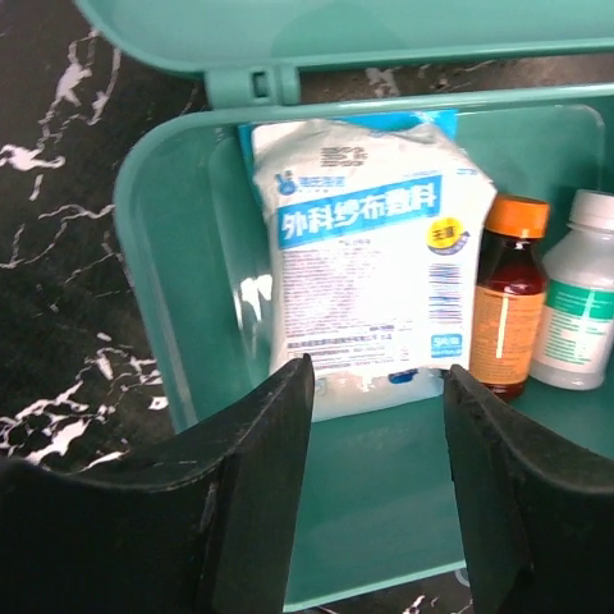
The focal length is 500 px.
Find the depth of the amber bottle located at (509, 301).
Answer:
About 23.4 centimetres from the camera.
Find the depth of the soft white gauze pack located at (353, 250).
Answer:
About 21.1 centimetres from the camera.
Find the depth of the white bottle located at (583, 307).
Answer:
About 24.5 centimetres from the camera.
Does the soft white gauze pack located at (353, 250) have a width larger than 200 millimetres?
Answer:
no
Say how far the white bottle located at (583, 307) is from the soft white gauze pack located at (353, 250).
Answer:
Roughly 11.8 centimetres in a straight line.
